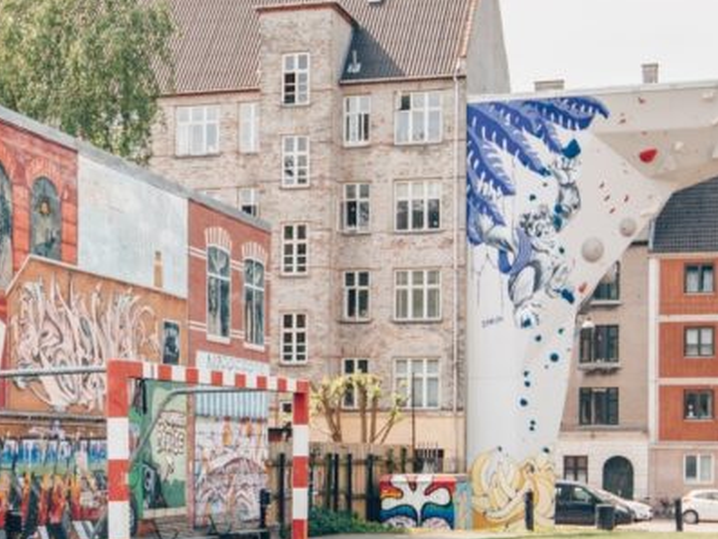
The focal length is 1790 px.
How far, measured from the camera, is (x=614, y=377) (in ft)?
237

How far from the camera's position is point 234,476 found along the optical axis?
3401cm

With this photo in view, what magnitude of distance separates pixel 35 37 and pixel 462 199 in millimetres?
22027

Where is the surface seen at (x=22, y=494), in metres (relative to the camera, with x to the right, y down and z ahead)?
(-4.52, 3.06, 23.92)

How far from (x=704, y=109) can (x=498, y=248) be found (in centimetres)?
577

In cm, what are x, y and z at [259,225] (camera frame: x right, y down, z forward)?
(-210, -93, 3790)

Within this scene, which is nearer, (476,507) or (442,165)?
(476,507)

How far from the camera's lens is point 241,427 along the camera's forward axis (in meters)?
34.4

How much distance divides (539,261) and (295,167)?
17950mm

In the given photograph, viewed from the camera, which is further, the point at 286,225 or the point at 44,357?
the point at 286,225

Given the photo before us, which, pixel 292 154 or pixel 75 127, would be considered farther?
pixel 292 154

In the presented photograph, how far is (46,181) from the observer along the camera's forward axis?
85.2 feet

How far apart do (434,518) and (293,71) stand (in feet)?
70.0

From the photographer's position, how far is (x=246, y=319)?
36.4 meters

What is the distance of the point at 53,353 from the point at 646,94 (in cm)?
2143

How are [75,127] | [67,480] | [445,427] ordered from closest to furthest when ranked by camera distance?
[67,480], [75,127], [445,427]

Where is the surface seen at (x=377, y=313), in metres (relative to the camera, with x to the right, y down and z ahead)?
(0.55, 1.47, 60.43)

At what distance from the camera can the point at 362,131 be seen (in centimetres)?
6091

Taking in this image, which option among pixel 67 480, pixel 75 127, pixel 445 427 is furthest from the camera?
pixel 445 427

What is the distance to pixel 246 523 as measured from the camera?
34169 mm

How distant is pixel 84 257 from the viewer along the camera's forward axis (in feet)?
90.2

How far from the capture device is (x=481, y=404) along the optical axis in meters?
44.4

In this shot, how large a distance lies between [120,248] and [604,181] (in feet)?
59.3
